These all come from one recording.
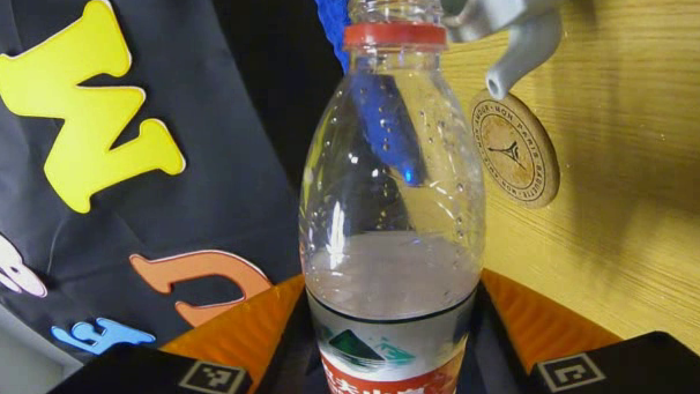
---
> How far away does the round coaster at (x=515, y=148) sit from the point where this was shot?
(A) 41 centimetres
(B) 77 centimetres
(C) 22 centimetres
C
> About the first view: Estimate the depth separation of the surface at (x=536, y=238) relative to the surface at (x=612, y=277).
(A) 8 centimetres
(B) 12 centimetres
A
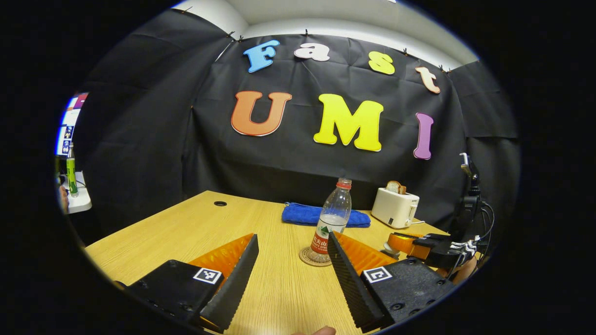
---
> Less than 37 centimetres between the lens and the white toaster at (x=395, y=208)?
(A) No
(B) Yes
A
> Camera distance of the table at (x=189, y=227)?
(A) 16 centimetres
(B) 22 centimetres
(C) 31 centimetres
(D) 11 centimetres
C
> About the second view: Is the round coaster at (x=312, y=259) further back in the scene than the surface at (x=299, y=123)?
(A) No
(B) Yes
A
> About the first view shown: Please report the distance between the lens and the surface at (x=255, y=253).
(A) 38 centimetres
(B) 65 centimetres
B
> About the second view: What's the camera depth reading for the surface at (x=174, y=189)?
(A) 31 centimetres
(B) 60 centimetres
B
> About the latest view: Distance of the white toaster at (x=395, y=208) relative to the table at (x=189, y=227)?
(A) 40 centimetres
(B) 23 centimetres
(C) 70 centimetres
C
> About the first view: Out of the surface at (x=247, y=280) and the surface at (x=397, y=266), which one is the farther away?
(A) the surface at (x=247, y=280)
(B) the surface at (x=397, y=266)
A
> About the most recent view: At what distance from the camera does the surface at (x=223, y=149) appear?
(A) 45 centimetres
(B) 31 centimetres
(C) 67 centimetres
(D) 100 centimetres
C
